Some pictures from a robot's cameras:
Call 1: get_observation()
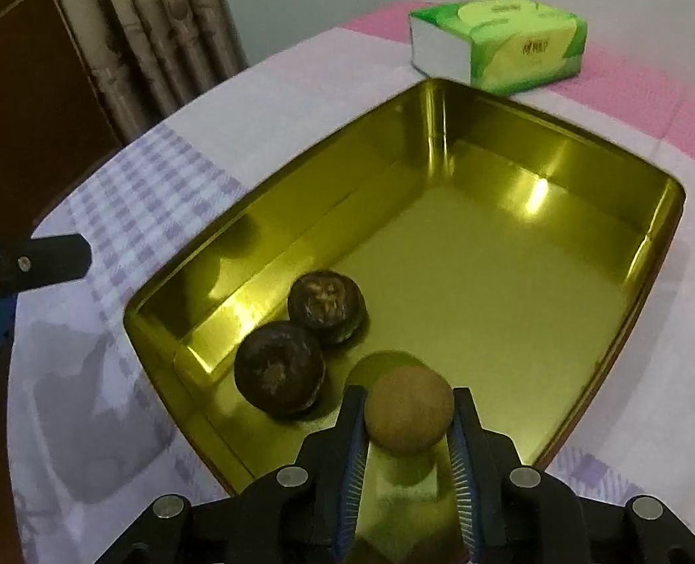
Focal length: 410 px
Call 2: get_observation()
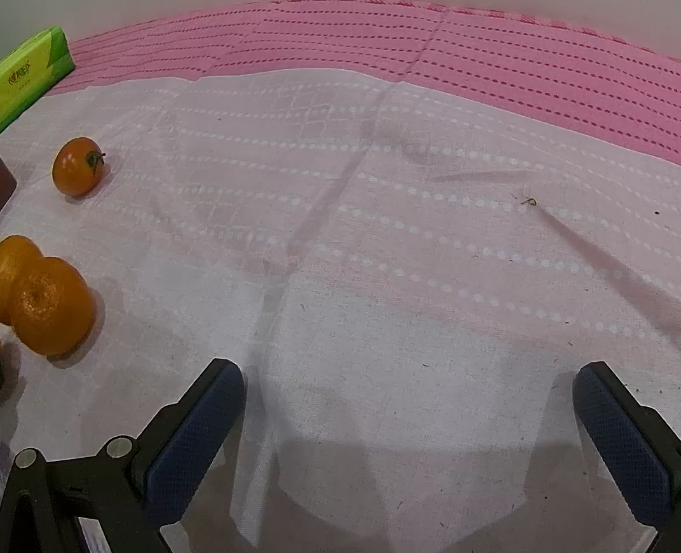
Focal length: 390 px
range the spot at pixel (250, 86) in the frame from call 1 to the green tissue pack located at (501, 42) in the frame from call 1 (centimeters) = 26.2
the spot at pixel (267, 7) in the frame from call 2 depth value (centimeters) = 29.7
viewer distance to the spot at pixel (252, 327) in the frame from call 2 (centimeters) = 12.8
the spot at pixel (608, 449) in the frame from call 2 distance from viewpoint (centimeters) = 7.4
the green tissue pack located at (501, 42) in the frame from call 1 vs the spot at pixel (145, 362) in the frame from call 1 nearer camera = spot at pixel (145, 362) in the frame from call 1
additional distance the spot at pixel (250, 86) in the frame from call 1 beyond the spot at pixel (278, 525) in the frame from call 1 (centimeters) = 33.6
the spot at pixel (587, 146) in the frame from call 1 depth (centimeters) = 19.0
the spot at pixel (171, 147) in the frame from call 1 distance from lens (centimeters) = 35.8
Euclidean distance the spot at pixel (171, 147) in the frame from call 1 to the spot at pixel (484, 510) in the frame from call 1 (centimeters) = 39.1
